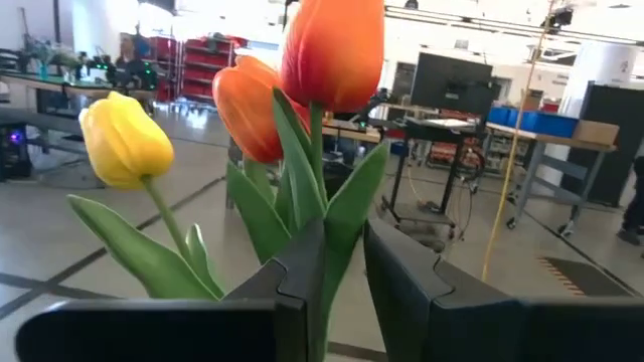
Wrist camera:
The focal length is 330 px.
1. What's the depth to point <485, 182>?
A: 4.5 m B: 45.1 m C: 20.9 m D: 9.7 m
A
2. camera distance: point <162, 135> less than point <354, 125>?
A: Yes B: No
A
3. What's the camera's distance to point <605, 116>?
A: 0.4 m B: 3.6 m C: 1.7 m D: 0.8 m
B
